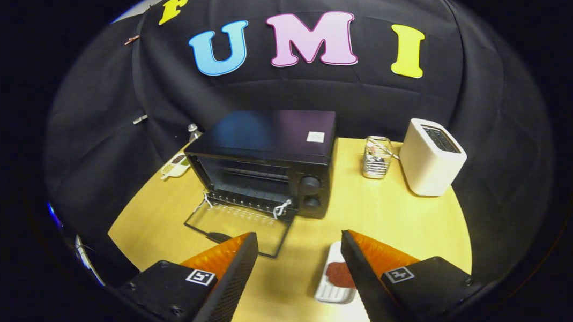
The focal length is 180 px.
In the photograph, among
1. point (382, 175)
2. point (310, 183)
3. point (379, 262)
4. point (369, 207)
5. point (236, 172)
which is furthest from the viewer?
point (236, 172)

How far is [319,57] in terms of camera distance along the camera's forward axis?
57.4 centimetres

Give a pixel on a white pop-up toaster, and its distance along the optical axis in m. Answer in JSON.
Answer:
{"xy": [431, 163], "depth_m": 0.305}

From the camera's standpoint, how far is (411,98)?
0.588 metres

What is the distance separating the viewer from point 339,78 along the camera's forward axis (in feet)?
2.030

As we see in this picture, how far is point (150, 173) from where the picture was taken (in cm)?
94.9

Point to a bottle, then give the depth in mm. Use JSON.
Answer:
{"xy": [193, 133], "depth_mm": 511}

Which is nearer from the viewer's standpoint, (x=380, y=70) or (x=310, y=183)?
(x=310, y=183)

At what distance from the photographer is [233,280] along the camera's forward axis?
0.242 ft

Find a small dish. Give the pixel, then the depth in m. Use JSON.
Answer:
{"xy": [176, 166], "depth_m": 0.640}

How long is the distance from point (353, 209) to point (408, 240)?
169 mm

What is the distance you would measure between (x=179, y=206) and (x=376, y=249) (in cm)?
56.1

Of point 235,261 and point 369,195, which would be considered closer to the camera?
point 235,261

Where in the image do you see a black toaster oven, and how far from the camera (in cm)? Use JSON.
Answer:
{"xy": [272, 163], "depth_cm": 30.8}

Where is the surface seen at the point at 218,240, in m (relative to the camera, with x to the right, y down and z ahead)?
(-0.167, 0.216, 0.360)

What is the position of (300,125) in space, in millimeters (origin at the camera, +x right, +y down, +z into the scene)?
(32, -92, 383)

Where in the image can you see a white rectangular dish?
[333,294]

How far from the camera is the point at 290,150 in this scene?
12.25 inches

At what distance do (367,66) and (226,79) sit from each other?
2.044ft

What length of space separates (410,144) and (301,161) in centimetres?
36.7

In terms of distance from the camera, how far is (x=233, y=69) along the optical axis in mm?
669

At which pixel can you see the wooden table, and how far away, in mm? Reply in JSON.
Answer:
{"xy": [378, 216], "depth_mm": 361}

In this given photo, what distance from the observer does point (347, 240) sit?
0.118m
